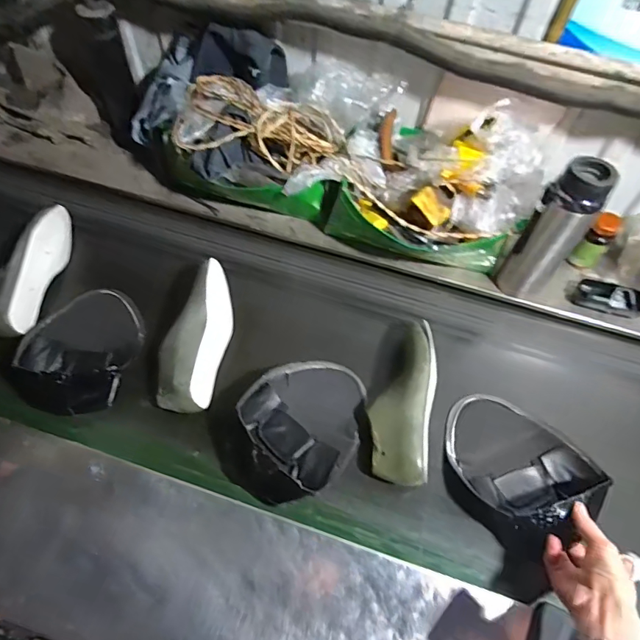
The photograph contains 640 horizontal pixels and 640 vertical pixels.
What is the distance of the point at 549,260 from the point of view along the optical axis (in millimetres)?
758

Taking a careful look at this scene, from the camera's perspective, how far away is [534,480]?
65.1 centimetres

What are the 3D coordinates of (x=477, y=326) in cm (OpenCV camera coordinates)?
(34.8, 2.5, 103.6)

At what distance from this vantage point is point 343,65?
0.817m

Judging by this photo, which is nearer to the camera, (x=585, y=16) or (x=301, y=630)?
(x=301, y=630)

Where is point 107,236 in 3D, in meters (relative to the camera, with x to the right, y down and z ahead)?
(-0.449, -0.168, 0.947)

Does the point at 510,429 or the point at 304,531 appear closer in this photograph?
the point at 304,531

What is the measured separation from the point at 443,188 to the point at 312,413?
0.435 meters

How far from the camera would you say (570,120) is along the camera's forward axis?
78.8cm

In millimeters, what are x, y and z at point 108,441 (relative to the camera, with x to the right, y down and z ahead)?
(-322, 186, 644)

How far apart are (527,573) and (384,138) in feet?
2.309

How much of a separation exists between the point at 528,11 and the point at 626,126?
0.793 feet

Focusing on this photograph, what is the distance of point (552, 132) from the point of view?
0.806m

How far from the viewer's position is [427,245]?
0.773 metres

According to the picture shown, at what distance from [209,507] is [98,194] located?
0.669m

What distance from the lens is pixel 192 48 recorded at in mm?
849

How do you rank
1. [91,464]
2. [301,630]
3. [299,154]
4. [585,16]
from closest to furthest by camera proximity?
[301,630], [91,464], [585,16], [299,154]

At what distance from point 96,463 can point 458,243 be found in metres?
0.647

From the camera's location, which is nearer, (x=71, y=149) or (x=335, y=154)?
(x=335, y=154)

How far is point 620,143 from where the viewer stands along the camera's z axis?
2.608 ft

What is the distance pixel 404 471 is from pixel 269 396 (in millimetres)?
217

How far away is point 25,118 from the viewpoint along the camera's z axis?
40.02 inches

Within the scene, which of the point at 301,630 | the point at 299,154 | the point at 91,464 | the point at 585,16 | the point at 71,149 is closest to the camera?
the point at 301,630
